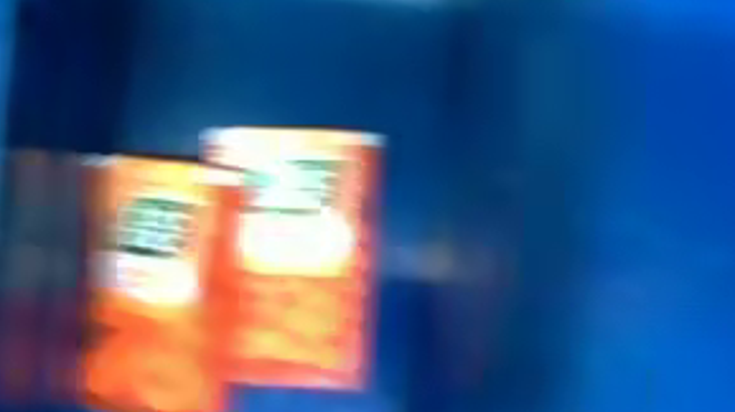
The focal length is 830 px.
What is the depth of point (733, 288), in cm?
21.3
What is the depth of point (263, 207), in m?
0.19
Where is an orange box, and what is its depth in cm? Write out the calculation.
Position in the image: (306, 230)
Endpoints: (283, 384), (293, 130)
Apparent span = √((293 − 283)² + (384 − 130)²) = 254 px
Actual span ≈ 5.8 cm
Distance from the camera = focal length × actual span / apparent span = 830 × 5.8 / 254 = 19.0 cm
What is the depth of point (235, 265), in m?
0.19
